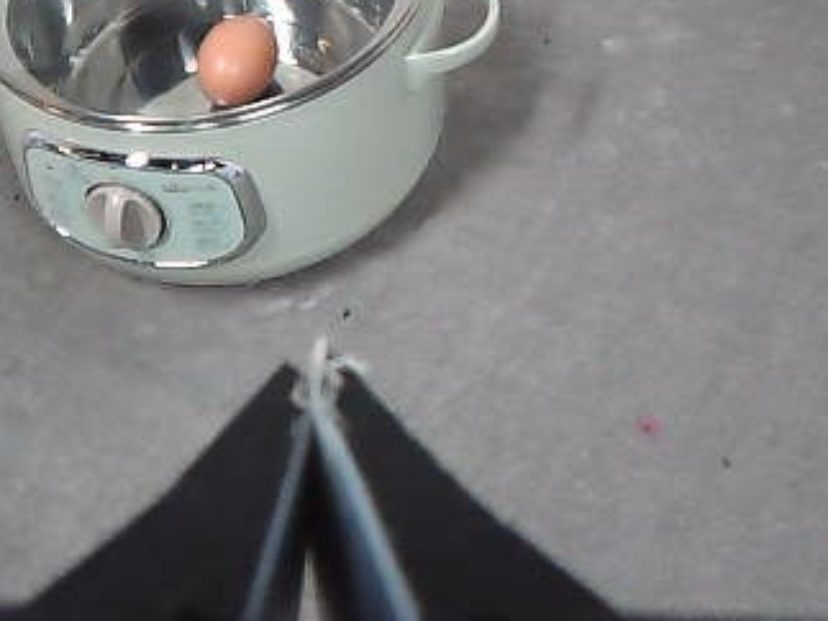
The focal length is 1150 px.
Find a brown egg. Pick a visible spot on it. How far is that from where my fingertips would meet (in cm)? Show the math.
Where the fingertips would meet: pixel (324, 389), depth: about 13.4 cm
Brown egg: pixel (239, 47), depth: about 63.0 cm
Ahead = object depth - fingertip depth = 63.0 - 13.4 = 49.6 cm
Right of the fingertips: about -4.7 cm
Down from the fingertips: about -9.1 cm
Distance = sqrt(ahead^2 + right^2 + down^2) = sqrt(49.6^2 + (-4.7)^2 + (-9.1)^2) = 50.6 cm
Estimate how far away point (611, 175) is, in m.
0.645
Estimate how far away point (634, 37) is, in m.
0.718
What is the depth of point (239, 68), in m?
0.629
